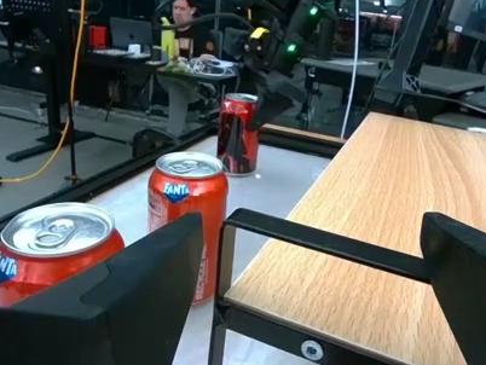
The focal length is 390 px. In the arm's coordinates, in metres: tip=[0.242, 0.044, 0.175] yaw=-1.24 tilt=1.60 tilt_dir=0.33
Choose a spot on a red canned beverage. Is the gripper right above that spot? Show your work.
Red canned beverage: pixel (59, 238)
Spot straight below the gripper: (288, 342)
Gap right in the picture ≈ -0.113 m
Gap up in the picture ≈ 0.079 m
Picture right, in the arm's axes = (cos(yaw), sin(yaw)) = (cos(-1.24), sin(-1.24)) = (0.325, -0.946)
Picture up, in the arm's axes = (-sin(yaw), cos(yaw)) = (0.946, 0.325)
Move = gap right * picture right + gap up * picture up = -0.113 * (0.325, -0.946) + 0.079 * (0.946, 0.325) = (0.038, 0.133) m
Goal = tip + move = (0.242, 0.044) + (0.038, 0.133) = (0.280, 0.177) m
Length of the move = sqrt(0.038^2 + 0.133^2) = 0.138 m
Lined up (within 0.02 m)? 0.138 >= 0.02, so no
